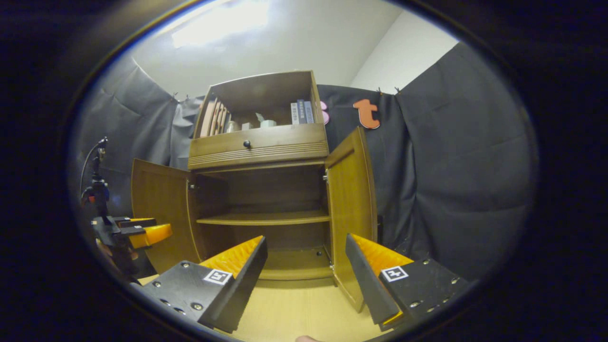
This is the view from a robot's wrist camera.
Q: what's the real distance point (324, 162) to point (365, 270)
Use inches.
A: 17.9 in
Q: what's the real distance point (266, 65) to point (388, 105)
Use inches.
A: 78.3 in
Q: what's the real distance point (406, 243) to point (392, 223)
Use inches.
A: 10.9 in
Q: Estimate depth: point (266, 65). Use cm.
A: 177.9 cm
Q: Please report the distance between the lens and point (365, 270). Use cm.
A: 8.3 cm
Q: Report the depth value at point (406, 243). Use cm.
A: 84.9 cm
